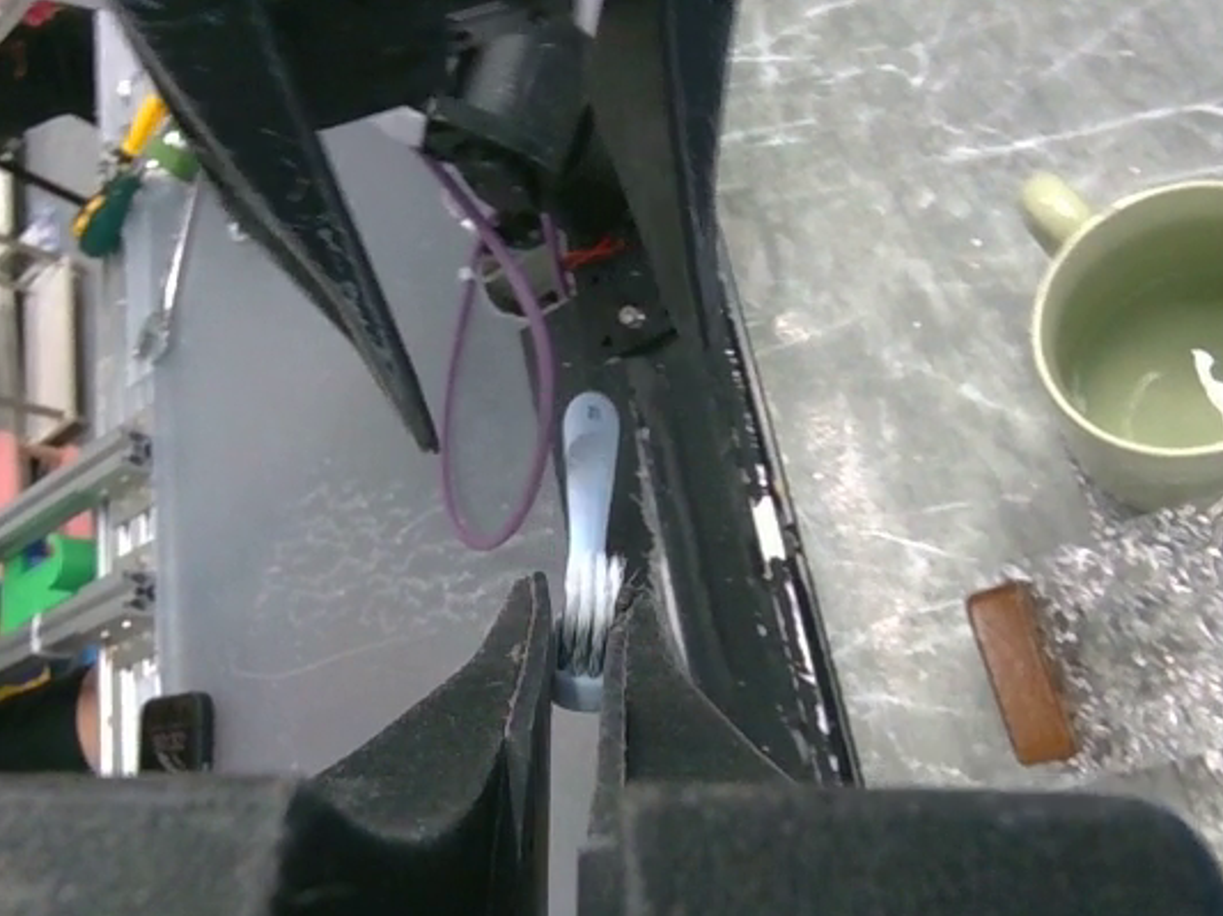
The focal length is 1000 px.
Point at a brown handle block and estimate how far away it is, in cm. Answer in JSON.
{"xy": [1006, 620], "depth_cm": 33.4}
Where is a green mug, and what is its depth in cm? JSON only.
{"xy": [1194, 329], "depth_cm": 38.6}
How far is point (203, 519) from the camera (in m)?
0.73
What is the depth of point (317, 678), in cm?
62.9
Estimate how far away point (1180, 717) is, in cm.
35.8
